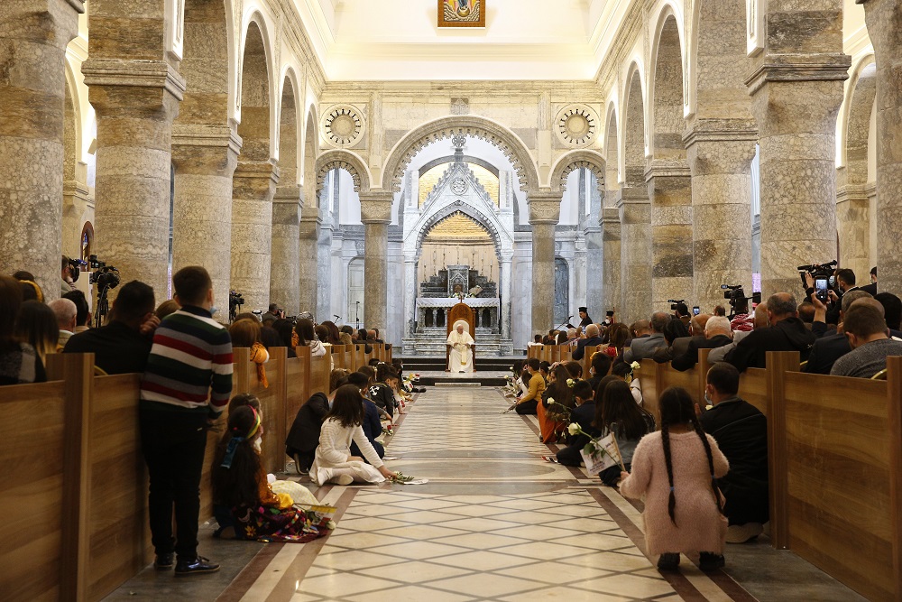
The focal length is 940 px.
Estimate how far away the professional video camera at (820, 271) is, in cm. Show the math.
Opposite edges: (798, 271), (837, 261)
True size ~ 32.5 cm
Size in pixels = sqrt((837 - 798)**2 + (271 - 261)**2) = 40 px
Distance = focal length * true size / size in pixels = 940 * 32.5 / 40 = 763.8 cm
